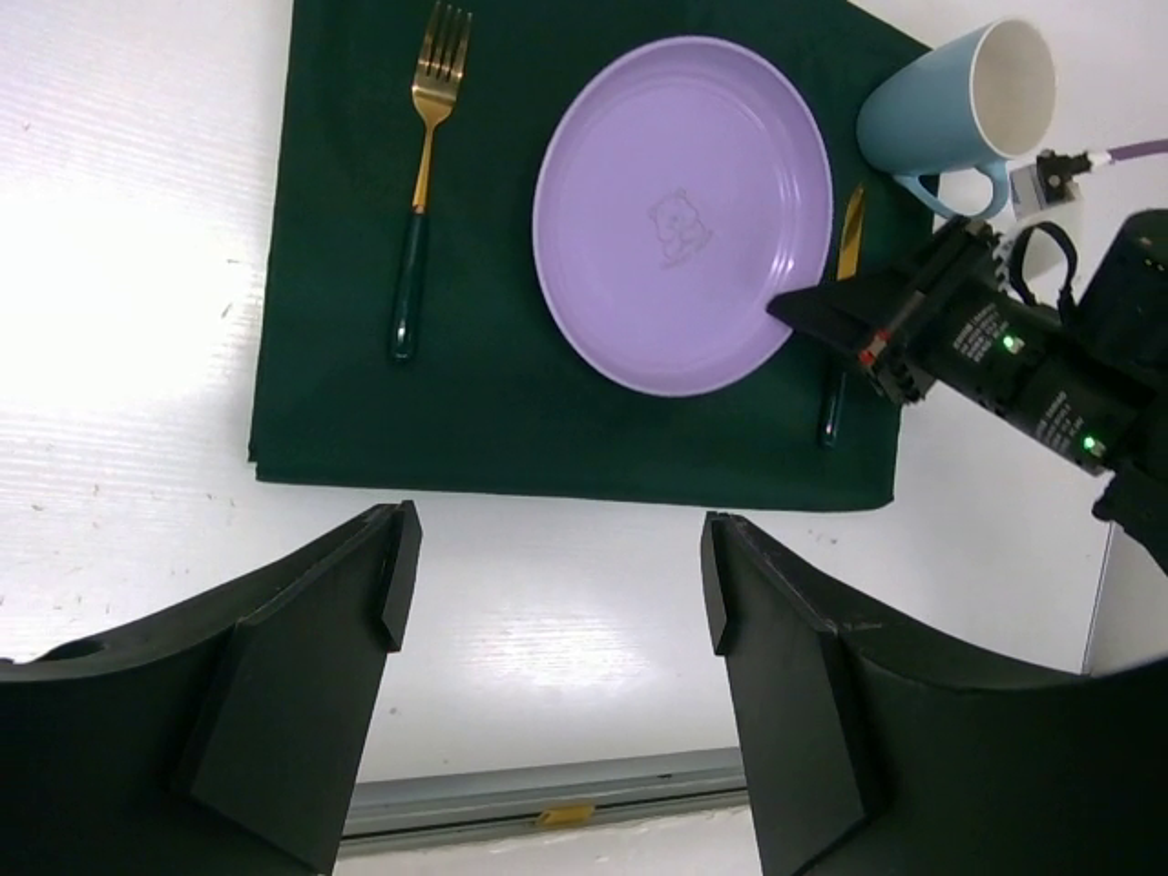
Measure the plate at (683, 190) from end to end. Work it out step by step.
Physical size ≈ 20.3 cm
Opposite edges: (682, 37), (682, 395)
Size in the image = 395 - 37 = 358 px
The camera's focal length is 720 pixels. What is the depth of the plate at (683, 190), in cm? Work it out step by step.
Depth = focal length × physical size / size in the image = 720 × 20.3 / 358 = 40.8 cm
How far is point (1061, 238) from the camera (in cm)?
40.4
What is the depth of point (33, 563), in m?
0.35
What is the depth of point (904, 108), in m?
0.47
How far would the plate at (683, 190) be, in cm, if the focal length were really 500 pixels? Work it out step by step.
Depth = focal length × physical size / size in the image = 500 × 20.3 / 358 = 28.4 cm
